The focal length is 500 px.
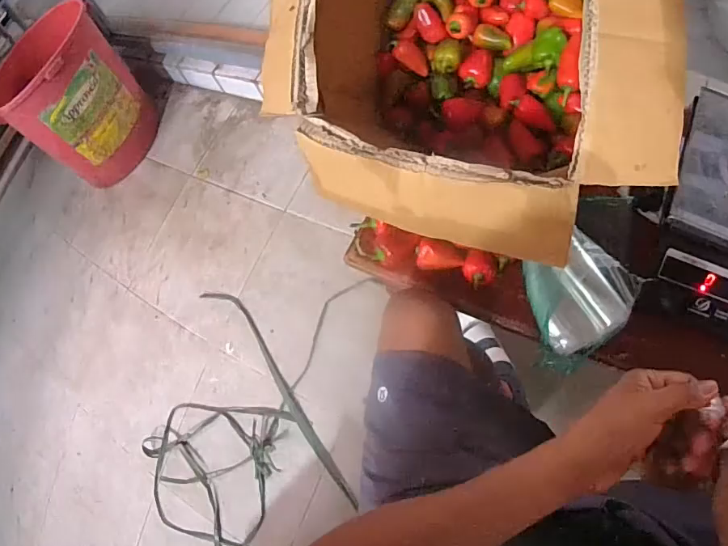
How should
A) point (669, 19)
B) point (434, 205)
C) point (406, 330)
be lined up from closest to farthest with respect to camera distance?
point (669, 19) → point (434, 205) → point (406, 330)

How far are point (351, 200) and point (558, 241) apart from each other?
0.760 feet

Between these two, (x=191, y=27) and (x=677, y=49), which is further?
(x=191, y=27)

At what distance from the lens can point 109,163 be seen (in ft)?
5.281

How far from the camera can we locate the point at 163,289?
4.617 ft

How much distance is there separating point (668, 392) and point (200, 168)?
150.8cm

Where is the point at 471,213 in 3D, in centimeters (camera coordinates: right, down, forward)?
(10.3, -5.7, 46.7)

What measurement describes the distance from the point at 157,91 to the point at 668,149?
196.8 cm

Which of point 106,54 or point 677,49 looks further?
point 106,54

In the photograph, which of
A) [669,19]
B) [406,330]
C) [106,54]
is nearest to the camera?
[669,19]

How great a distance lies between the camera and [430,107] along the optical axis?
0.637m

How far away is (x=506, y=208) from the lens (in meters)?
0.440

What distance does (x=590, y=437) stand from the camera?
0.310 metres

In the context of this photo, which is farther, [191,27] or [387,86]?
[191,27]

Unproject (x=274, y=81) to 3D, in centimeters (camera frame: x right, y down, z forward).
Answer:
(-11.4, -22.1, 55.5)

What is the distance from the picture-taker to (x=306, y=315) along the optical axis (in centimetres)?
120.9

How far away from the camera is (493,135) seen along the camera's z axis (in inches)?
24.65

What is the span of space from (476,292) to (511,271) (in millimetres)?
54

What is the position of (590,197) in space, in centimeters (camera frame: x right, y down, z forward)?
(31.5, -10.5, 64.1)

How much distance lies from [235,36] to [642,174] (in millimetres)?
1364

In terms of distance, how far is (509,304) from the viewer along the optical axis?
0.624 metres

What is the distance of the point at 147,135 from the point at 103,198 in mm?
311

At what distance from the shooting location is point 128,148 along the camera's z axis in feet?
5.276
